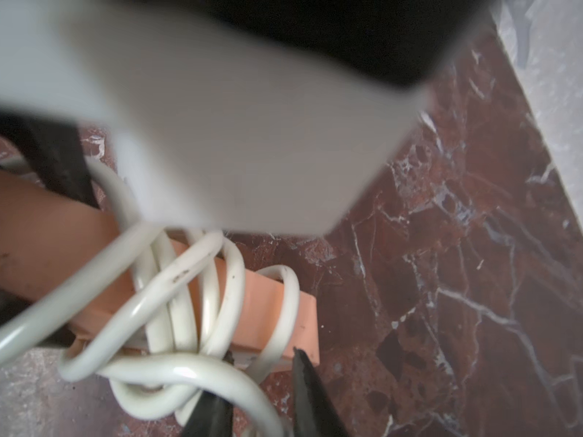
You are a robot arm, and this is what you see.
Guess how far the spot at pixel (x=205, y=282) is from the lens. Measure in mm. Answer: The spot at pixel (x=205, y=282) has a depth from the camera of 85 mm.
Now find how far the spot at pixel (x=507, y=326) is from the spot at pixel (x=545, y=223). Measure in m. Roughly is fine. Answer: The estimated distance from the spot at pixel (x=507, y=326) to the spot at pixel (x=545, y=223) is 0.13 m.
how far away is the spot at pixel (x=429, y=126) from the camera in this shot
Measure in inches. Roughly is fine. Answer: The spot at pixel (x=429, y=126) lies at roughly 12 in from the camera.
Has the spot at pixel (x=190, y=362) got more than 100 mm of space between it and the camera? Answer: nope
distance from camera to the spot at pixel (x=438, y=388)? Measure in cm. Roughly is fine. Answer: The z-distance from the camera to the spot at pixel (x=438, y=388) is 20 cm.
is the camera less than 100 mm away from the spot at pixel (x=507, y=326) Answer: nope
